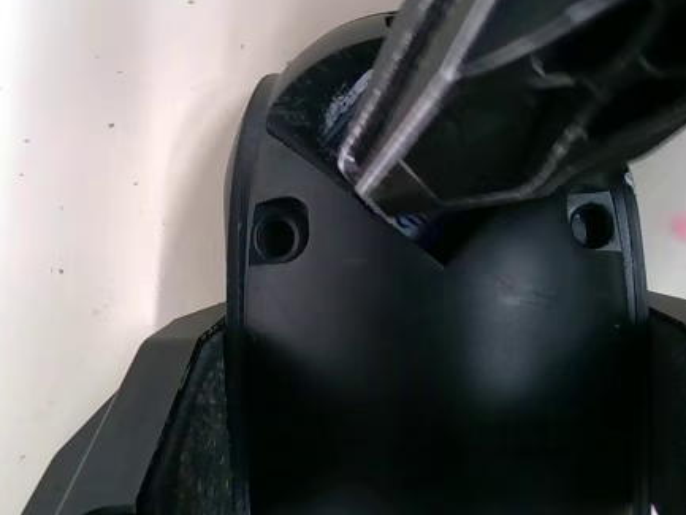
[request] For the log: distance between the spot at pixel (132, 178) and the spot at pixel (201, 48), in inches? Roughly is fine.
[reply] 1 in.
[request] Let me check the distance from the spot at pixel (182, 133) to the spot at pixel (35, 132). (in inches) Roughly is fine.
[reply] 1 in.
[request] Estimate the camera's range to the spot at pixel (327, 274). (in inches) Roughly is fine.
[reply] 3 in.
[request] How far away does the spot at pixel (182, 133) sit from the point where this was shot, in inches? Roughly is fine.
[reply] 4 in.
[request] Which one is deeper in the image, the spot at pixel (132, 178) or the spot at pixel (628, 251)?
[reply] The spot at pixel (132, 178).
